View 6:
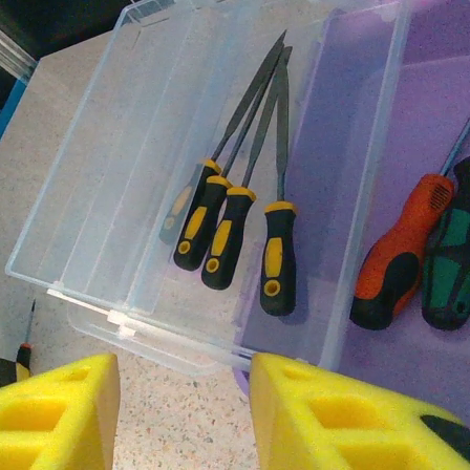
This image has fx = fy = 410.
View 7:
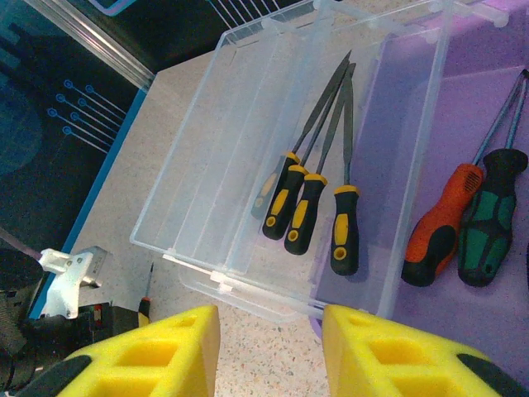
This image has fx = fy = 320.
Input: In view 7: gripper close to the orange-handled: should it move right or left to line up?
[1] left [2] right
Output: [2]
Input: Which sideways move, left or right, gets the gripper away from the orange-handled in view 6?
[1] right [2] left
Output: [2]
